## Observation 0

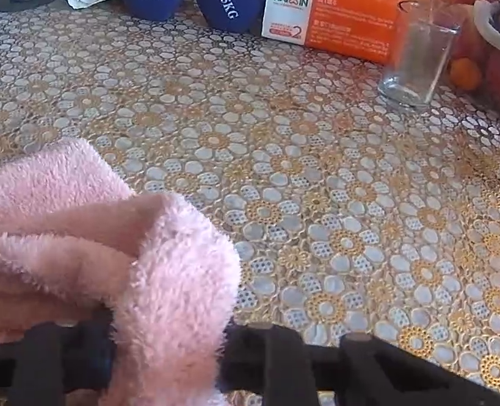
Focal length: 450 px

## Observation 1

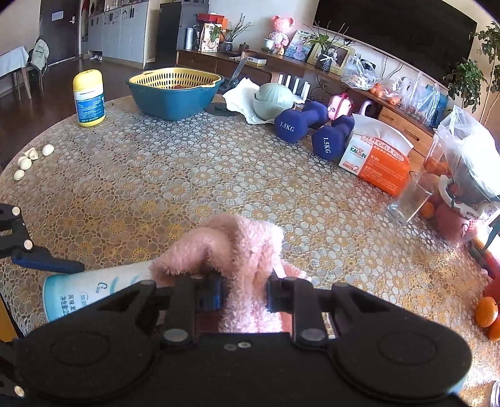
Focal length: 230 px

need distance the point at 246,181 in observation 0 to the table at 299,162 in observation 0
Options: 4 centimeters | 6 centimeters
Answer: 4 centimeters
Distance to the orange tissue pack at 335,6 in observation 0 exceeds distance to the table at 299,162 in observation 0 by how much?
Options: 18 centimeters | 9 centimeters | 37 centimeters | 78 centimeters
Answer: 9 centimeters
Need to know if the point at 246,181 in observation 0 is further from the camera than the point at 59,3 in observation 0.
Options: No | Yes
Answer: No
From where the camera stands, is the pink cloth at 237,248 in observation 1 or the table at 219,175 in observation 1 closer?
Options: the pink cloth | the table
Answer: the pink cloth
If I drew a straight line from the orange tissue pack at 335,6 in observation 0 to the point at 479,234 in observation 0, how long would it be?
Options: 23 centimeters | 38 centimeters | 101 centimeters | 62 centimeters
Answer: 23 centimeters
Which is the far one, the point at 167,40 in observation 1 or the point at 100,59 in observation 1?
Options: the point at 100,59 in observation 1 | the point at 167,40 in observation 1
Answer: the point at 100,59 in observation 1
